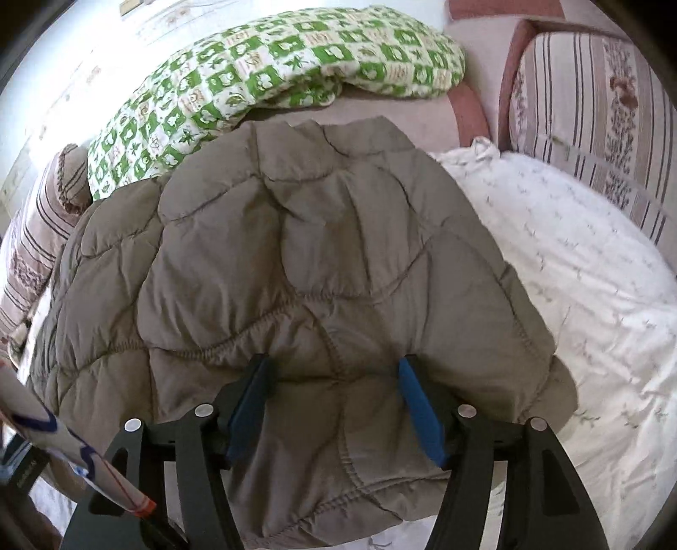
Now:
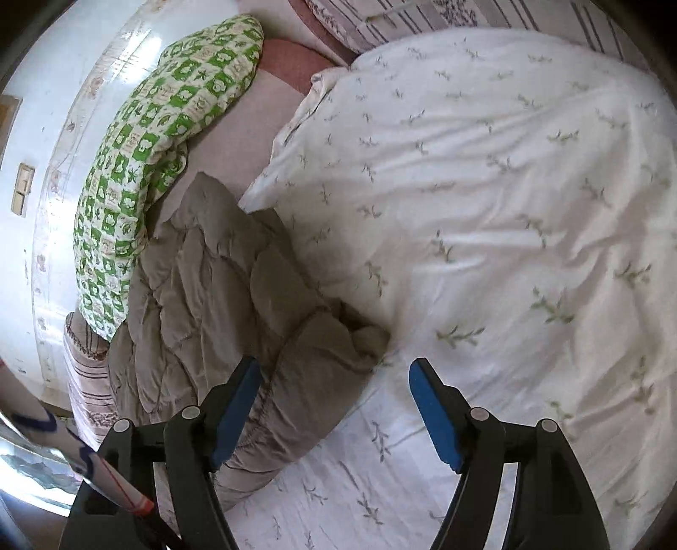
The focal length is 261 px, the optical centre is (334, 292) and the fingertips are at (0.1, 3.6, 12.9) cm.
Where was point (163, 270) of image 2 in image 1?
[305, 169]
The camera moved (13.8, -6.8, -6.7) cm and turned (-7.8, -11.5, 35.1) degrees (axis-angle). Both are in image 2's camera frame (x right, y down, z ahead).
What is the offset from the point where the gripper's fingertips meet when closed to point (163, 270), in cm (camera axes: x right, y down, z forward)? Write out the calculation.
In image 1: (305, 169)
Lens distortion: noticeable, but triangulation still works here
Corrected for the turn = (305, 169) rotated by (7.8, 11.5, -35.1) degrees = (275, 155)
Disparity in y = 155 - 270 = -115 px
Pixels from centre = 155 - 292 = -137 px
Depth = (focal length × move down - pixels from centre × move ahead) / disparity = (261 × (-6.8) - (-137) × (-6.7)) / (-115) = (-1774.8 - 917.9) / (-115) = -2692.7 / (-115) = 23.4 cm
Right of the camera ≈ -18.3 cm
Down from the camera ≈ -2.4 cm
From the fingertips = (right, down, depth) - fingertips = (-18.3, -2.4, 23.4) - (0.1, 3.6, 12.9) = (-18.4, -6.0, 10.5) cm
Is that point where the fingertips would close? no
